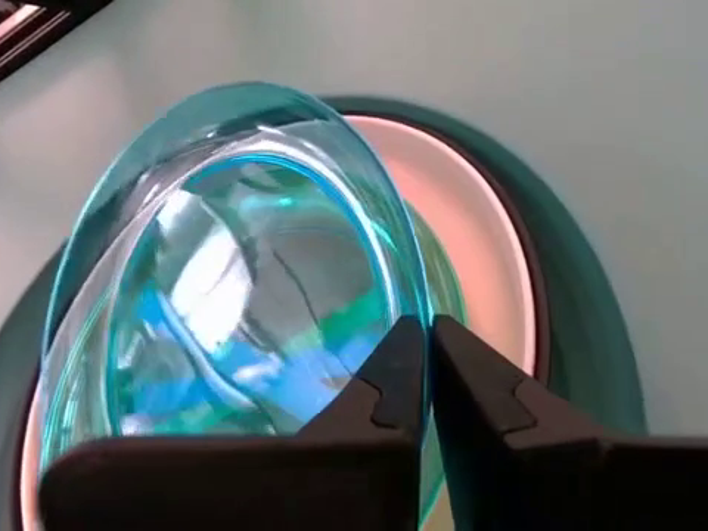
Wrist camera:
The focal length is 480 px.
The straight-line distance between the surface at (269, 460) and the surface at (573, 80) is eight inches.
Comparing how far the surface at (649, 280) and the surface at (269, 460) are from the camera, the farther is the surface at (649, 280).
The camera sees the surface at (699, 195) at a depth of six inches.
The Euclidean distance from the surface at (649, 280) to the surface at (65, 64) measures nineteen inches.
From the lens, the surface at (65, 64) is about seventeen inches away.
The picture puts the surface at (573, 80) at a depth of eight inches.
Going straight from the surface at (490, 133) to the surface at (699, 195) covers three inches.
